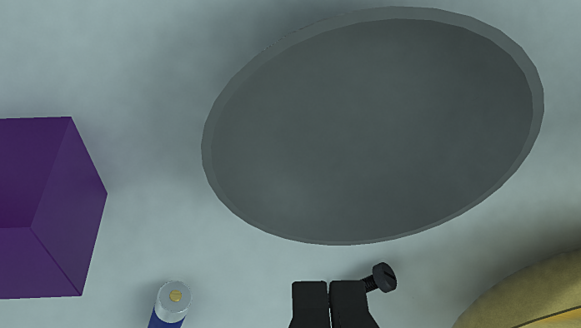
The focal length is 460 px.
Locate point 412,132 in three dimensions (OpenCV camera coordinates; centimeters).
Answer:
(4.3, -1.1, 16.4)

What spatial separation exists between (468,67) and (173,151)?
4.10 inches

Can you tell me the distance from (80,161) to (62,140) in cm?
1.5

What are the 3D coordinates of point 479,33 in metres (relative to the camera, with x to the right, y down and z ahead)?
(0.046, -0.031, 0.113)

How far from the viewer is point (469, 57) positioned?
13.3 centimetres

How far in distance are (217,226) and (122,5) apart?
111 millimetres

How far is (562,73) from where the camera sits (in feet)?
0.503

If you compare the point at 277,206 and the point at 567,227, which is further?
the point at 567,227

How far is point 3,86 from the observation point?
14.3 cm

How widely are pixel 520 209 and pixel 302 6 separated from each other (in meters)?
0.147

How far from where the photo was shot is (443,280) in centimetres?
26.2

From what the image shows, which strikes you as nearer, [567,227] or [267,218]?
[267,218]

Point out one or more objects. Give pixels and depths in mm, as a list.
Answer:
- battery (167, 316): 236 mm
- bolt (380, 279): 232 mm
- block (16, 209): 128 mm
- bowl (373, 126): 160 mm

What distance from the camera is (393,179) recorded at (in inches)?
7.02

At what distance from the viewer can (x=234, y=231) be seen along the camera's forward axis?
0.212m

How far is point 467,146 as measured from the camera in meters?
0.161

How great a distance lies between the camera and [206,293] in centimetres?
25.8
